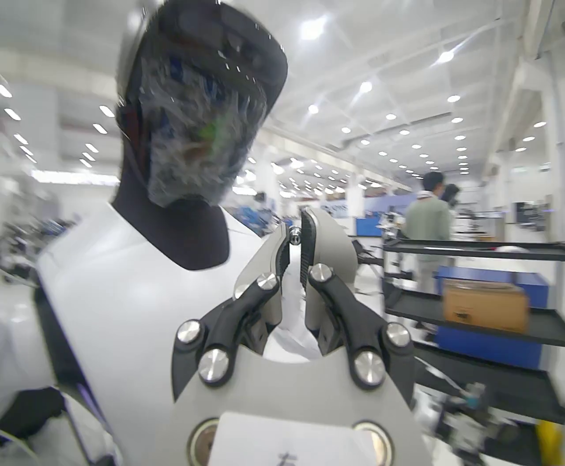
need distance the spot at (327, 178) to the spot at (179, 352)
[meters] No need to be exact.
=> About 5.93 meters
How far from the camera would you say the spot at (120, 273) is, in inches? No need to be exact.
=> About 9 inches
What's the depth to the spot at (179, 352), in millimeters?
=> About 63 millimeters
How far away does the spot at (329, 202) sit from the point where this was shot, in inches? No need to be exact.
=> About 219 inches
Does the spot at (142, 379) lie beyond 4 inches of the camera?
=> Yep
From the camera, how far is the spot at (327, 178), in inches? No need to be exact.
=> About 228 inches
